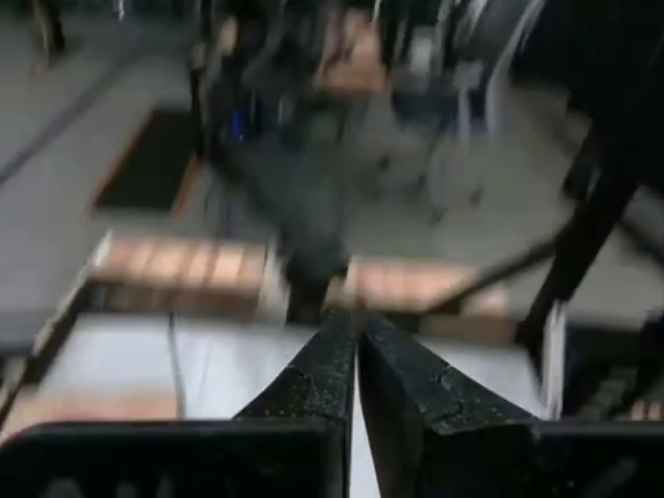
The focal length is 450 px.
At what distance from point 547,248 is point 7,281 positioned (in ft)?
6.71

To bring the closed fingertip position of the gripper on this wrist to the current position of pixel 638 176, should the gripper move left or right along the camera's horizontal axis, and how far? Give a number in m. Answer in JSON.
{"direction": "right", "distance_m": 0.379}

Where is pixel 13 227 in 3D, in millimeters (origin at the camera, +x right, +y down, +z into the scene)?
(-1543, -104, 2083)

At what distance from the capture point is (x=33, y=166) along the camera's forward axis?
8.230ft

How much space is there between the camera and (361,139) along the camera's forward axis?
3.30 metres

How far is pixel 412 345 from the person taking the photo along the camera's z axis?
0.09m

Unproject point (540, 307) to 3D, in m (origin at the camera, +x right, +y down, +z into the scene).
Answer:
(0.326, 0.093, 0.715)

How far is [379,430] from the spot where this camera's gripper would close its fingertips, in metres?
0.03

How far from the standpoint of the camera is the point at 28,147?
264.8 centimetres

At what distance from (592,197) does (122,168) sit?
2577mm

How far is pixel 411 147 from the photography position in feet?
10.80

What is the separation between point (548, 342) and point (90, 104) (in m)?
3.47

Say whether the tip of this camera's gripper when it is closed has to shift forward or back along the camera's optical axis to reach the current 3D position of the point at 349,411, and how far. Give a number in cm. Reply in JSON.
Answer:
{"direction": "back", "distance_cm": 4.7}

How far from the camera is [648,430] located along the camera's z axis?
0.04 m

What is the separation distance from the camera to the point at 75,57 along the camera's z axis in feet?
12.58

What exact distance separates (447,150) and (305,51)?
9.903 feet

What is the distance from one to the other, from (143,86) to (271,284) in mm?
3359

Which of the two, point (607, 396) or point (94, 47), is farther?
point (94, 47)

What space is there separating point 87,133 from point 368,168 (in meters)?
1.87

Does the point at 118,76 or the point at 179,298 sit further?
the point at 118,76

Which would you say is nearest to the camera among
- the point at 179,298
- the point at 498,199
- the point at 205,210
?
the point at 179,298

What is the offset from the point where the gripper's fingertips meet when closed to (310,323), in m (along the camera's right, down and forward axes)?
(-0.041, 0.099, 0.614)

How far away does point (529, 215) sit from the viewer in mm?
2752

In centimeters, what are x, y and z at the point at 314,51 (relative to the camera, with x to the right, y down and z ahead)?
(-1.8, -19.7, 44.8)

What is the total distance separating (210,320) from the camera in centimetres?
72.0

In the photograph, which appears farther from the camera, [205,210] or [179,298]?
[205,210]

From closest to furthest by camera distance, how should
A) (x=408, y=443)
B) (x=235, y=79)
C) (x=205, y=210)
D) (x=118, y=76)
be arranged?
(x=408, y=443) → (x=235, y=79) → (x=205, y=210) → (x=118, y=76)
